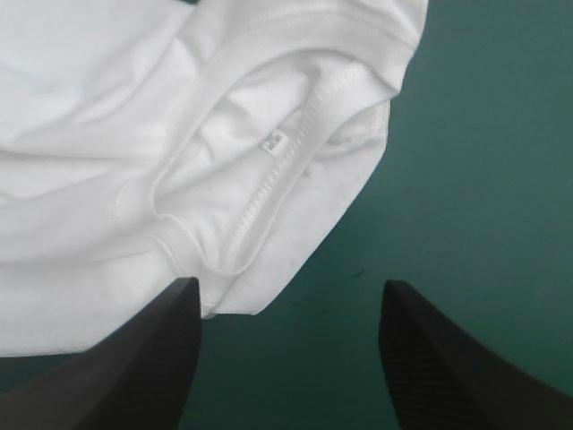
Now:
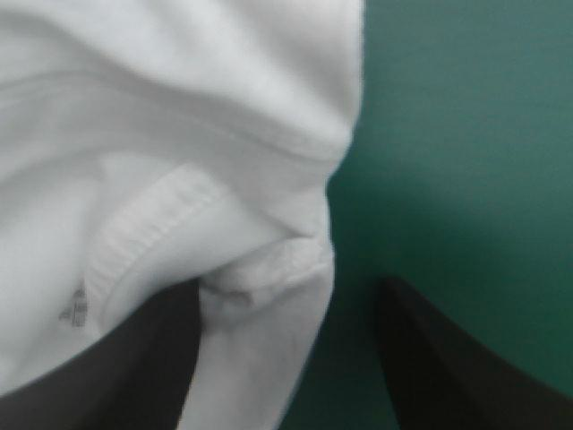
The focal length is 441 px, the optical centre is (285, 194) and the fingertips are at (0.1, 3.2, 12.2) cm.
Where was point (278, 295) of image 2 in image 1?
[366, 141]
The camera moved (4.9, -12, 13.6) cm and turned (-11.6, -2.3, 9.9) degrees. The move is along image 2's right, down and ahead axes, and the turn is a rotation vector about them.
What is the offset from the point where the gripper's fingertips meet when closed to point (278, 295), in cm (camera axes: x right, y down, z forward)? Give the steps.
Match in image 1: (366, 141)
Lens distortion: small
Without the rotation = (366, 141) rotated by (11.6, 2.3, -9.9) degrees = (370, 31)
Shift in y = 31 − 295 = -264 px
Pixels from centre = 31 − 194 = -163 px
Depth = (focal length × move down − pixels from centre × move ahead) / shift = (441 × (-12) − (-163) × 13.6) / (-264) = (-5292 − (-2216.8)) / (-264) = -3075.2 / (-264) = 11.6 cm
Right of the camera = (x − centre x) × depth / focal length = (278 − 285) × 11.6 / 441 = -0.2 cm
Down from the camera = (y − centre y) × depth / focal length = (295 − 194) × 11.6 / 441 = 2.7 cm
From the fingertips = (right, down, depth) − fingertips = (-0.2, 2.7, 11.6) − (0.1, 3.2, 12.2) = (-0.3, -0.5, -0.6) cm
Would the fingertips close on that exact spot? yes
